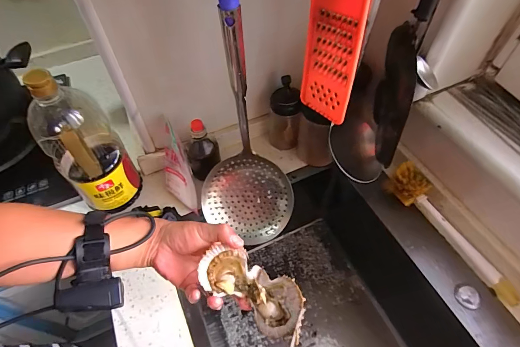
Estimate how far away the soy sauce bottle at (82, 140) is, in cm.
51.5
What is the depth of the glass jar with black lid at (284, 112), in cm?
64.6
